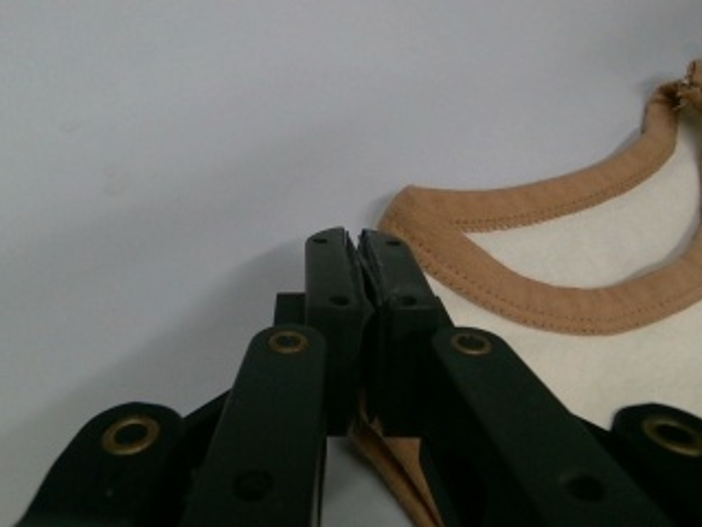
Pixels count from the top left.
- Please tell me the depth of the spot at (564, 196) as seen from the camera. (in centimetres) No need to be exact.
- Approximately 15 cm.
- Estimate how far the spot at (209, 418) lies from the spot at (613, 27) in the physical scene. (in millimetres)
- My estimate is 206 mm.
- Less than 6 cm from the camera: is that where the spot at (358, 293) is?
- No
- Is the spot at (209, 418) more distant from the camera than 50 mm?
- Yes
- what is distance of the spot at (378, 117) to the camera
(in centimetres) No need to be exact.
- Close to 14 cm.
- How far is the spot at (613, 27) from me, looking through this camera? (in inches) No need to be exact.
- About 7 in.
